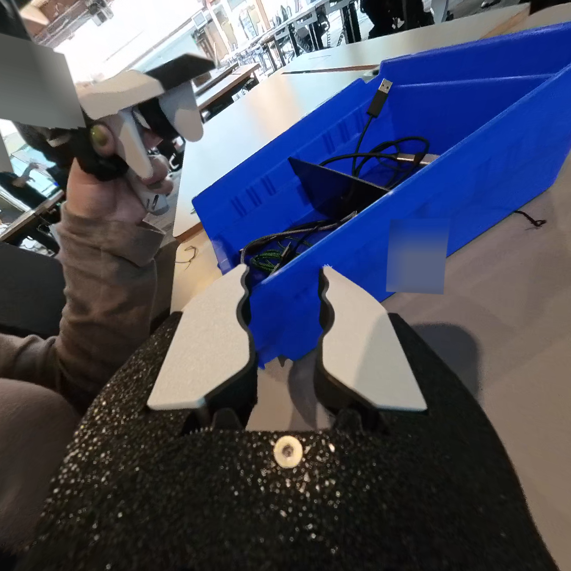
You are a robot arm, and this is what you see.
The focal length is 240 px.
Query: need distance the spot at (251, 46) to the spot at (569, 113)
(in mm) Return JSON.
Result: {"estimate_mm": 6897}
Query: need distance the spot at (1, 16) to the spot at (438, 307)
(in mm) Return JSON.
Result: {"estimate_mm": 385}
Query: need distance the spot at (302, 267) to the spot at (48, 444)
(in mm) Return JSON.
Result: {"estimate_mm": 245}
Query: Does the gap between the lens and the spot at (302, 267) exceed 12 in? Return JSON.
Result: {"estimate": false}
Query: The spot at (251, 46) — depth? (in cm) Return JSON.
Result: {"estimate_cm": 497.3}
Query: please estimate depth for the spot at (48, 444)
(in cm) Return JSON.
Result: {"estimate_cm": 18.9}
